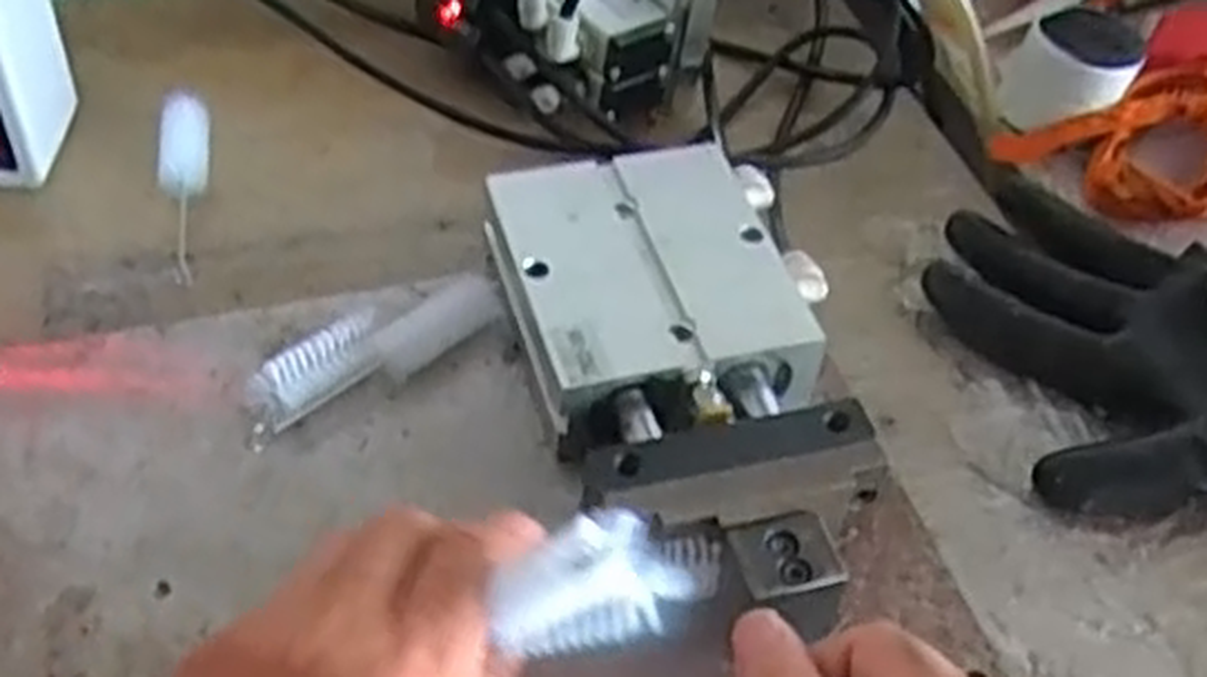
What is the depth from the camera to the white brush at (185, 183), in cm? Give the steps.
Edge pixels: (193, 93), (185, 284)
True size parallel to the image plane: about 8.1 cm
Size in the image = sqrt((193 - 185)^2 + (284 - 93)^2) = 191 px
Focal length: about 1260 px
Distance from the camera = focal length * true size / size in the image = 1260 * 8.1 / 191 = 53.4 cm
